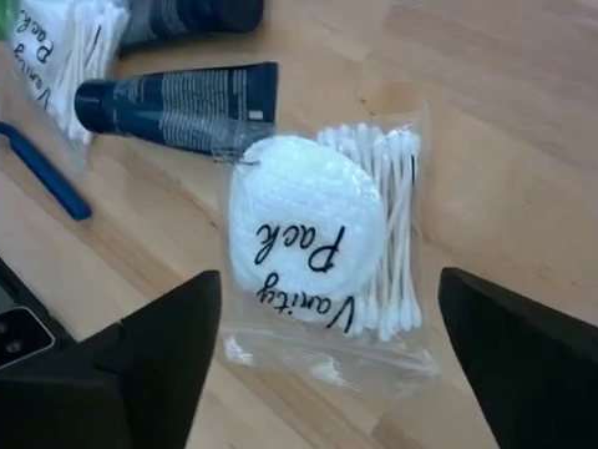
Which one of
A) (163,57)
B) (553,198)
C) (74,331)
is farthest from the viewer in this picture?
(74,331)

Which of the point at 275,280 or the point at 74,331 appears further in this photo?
the point at 74,331

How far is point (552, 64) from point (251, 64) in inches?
4.68

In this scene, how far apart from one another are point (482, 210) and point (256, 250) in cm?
8.5

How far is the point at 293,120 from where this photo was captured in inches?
6.96

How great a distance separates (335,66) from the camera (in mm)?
165

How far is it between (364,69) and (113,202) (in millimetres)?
162

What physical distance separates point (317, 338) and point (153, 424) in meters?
0.100

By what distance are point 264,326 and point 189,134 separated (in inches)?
3.69

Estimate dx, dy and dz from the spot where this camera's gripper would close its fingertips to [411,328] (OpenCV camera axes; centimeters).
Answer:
(3.1, 2.1, 4.4)

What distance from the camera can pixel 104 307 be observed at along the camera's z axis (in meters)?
0.252

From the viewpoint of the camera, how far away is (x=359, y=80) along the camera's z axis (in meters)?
0.161

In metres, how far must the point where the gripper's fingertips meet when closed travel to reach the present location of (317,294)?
0.045

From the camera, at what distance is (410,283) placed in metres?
0.150

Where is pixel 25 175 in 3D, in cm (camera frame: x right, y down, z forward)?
(-18.9, -3.4, 28.0)

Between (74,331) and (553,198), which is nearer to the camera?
(553,198)

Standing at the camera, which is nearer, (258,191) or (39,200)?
(258,191)

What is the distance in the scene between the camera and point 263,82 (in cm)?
17.8

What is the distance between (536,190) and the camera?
0.136 meters

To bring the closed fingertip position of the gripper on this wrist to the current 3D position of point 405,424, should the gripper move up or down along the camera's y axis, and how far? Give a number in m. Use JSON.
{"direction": "down", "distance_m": 0.064}

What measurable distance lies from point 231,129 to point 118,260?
0.115m

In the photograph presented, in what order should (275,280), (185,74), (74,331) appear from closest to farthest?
(275,280)
(185,74)
(74,331)

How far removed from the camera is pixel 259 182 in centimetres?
15.6

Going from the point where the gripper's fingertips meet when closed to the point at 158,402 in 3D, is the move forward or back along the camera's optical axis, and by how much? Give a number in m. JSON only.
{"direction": "back", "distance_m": 0.038}

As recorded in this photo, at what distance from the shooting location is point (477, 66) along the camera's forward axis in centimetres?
14.0

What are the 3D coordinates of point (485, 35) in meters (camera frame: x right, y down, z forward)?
(0.064, -0.065, 0.138)

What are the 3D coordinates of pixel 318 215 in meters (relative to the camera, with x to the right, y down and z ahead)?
(0.007, -0.003, 0.148)
